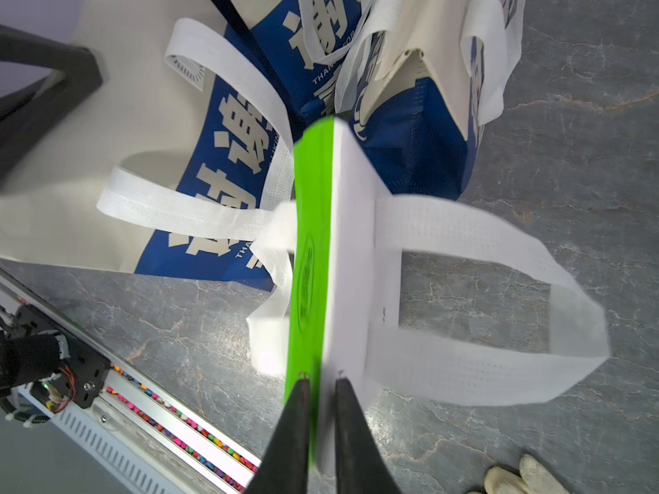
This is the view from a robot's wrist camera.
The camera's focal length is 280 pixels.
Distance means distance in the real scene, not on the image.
The distance from pixel column 290, row 384 to pixel column 534, row 131 is 412 mm.
Straight-line distance, pixel column 222, row 287 to pixel column 172, row 401: 168 mm.
Of pixel column 222, row 287 and pixel column 479, row 318, the camera is farther from pixel column 222, row 287.
Pixel column 534, row 131 lies at roughly 354 mm from the camera.
